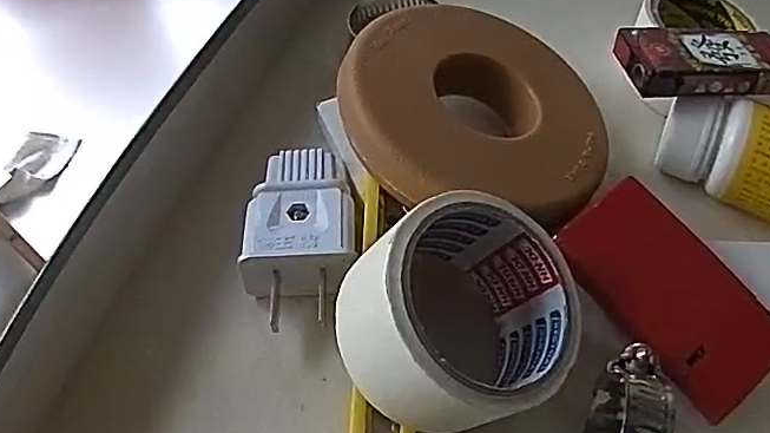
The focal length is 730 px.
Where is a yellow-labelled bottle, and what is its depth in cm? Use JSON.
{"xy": [758, 169], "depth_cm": 18.8}
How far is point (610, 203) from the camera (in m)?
0.19
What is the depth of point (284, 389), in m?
0.19
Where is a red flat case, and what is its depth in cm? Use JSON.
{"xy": [676, 299], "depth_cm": 17.7}
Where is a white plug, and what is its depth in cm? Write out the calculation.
Position in the image: (298, 234)
Opposite edges: (242, 236), (357, 236)
Size in the image = 357 - 242 = 115 px
Real size ≈ 3.0 cm
Depth = focal length × real size / size in the image = 730 × 3.0 / 115 = 19.0 cm
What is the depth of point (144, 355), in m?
0.19
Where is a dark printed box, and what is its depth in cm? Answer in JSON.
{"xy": [713, 63], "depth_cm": 18.8}
